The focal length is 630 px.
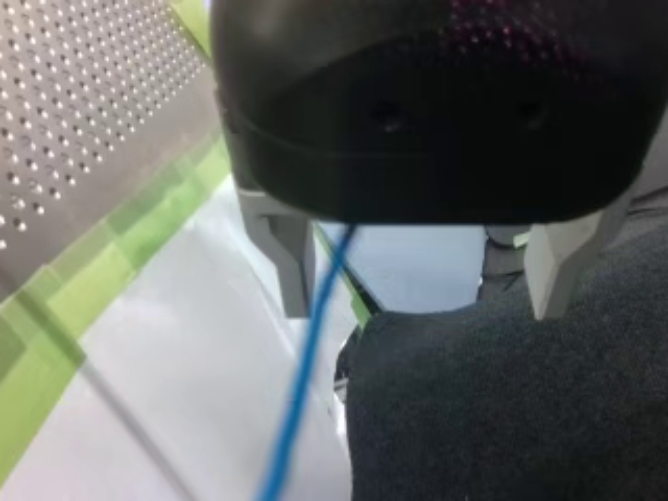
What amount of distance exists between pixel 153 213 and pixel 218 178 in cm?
13.1

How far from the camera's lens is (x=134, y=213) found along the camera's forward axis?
448 millimetres

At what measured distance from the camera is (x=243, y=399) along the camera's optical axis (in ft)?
1.618

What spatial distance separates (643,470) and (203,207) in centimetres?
43.6

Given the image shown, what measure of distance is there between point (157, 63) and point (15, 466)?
0.381 m

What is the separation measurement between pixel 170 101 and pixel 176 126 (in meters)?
0.025

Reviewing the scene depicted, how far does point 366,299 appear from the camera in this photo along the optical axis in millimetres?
860

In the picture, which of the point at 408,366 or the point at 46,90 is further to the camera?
the point at 408,366

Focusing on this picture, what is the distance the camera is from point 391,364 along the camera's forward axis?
28.74 inches

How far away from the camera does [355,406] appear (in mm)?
705

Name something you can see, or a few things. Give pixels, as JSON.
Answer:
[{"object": "blue cable", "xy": [305, 353]}]

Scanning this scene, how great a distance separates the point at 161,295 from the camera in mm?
442

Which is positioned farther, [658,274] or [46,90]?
[658,274]

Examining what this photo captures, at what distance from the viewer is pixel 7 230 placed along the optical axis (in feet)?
1.113

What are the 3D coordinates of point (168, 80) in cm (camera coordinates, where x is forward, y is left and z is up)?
(57.6, 14.5, 14.9)

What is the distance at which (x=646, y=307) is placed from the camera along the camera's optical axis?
24.28 inches

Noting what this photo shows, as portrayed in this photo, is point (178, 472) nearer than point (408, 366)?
Yes

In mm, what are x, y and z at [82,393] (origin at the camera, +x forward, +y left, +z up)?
(341, 131, -75)
